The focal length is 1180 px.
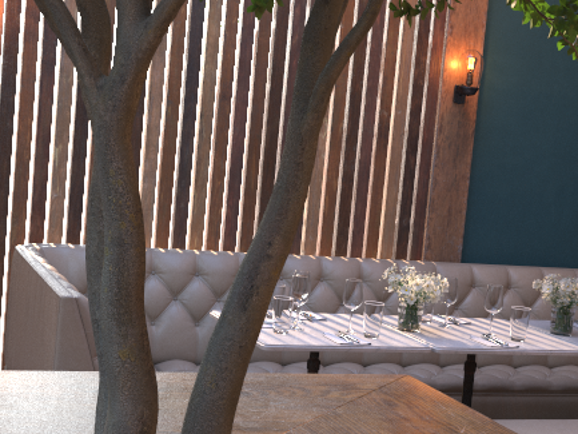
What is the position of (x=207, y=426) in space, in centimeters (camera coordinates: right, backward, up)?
(-12, -181, -32)

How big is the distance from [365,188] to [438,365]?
1.10 metres

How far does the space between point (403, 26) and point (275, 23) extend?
774mm

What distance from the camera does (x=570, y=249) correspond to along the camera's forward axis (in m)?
7.38

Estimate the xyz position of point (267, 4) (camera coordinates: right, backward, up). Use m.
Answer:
(-0.05, -2.90, 0.52)

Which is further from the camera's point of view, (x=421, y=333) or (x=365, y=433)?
(x=421, y=333)

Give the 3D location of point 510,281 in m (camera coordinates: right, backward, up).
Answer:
(1.32, -6.98, -0.38)

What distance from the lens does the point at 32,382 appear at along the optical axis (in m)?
2.53

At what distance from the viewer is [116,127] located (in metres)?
1.63

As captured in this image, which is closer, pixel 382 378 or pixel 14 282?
pixel 382 378

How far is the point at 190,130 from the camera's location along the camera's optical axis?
643cm

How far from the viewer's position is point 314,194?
22.0 ft

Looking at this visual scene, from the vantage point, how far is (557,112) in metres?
7.24

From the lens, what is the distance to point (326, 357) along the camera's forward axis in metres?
6.49

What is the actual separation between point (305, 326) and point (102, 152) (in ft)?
12.6

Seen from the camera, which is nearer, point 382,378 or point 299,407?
point 299,407

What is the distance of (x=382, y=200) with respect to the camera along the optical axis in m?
6.86

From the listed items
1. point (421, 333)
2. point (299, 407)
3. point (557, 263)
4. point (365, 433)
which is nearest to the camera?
point (365, 433)

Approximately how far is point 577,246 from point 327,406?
5152 millimetres

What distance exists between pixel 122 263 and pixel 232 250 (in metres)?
4.92

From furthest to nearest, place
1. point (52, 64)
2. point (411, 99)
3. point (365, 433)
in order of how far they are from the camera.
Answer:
point (411, 99), point (52, 64), point (365, 433)

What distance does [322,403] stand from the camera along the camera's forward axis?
256 centimetres

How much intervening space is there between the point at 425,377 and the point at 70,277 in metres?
1.96
